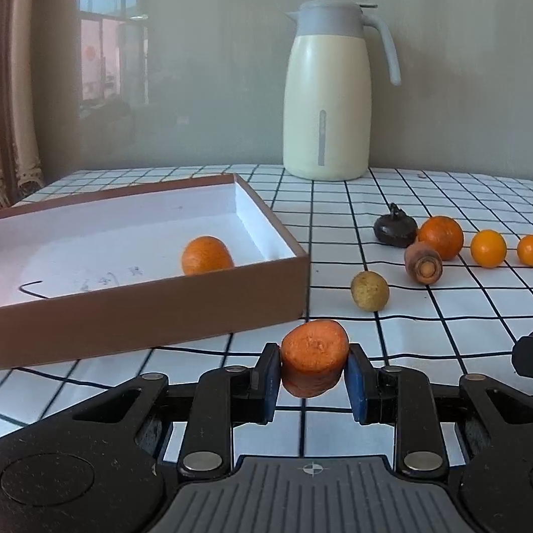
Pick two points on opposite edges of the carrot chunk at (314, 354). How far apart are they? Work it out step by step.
Real size ~ 3.0 cm
Endpoints: (313, 320), (316, 396)
Size in the image = sqrt((316 - 313)**2 + (396 - 320)**2) = 76 px
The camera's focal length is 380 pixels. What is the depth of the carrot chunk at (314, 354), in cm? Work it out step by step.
Depth = focal length * real size / size in the image = 380 * 3.0 / 76 = 15.0 cm
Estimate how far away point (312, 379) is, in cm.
13.7
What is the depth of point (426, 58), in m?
0.562
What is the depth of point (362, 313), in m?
0.257
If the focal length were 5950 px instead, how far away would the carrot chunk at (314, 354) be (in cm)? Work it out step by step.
Depth = focal length * real size / size in the image = 5950 * 3.0 / 76 = 234.9 cm
